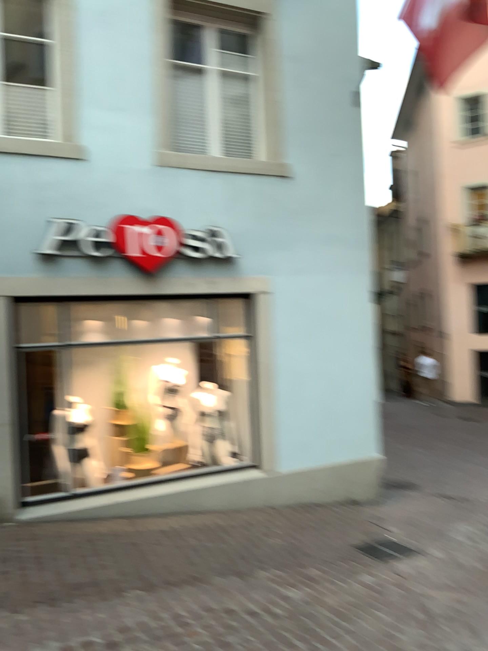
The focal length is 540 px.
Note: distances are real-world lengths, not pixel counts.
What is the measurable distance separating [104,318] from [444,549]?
3622mm

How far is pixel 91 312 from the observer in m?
4.91

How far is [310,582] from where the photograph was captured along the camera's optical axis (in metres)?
3.79

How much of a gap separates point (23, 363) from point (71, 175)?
1689mm

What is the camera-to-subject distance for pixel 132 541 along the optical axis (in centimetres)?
424

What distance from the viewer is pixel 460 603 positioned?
363 centimetres

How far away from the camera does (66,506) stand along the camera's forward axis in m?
4.73

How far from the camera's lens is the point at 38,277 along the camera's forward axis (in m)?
4.61

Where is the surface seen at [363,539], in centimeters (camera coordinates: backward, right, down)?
(-482, 107, 196)

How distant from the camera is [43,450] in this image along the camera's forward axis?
4.69 metres

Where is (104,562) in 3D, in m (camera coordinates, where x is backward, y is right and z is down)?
(-3.82, -0.98, 1.72)

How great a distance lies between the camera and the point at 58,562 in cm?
375

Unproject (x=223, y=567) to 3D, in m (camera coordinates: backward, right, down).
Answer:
(-3.93, -0.14, 1.80)

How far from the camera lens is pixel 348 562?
13.9 ft
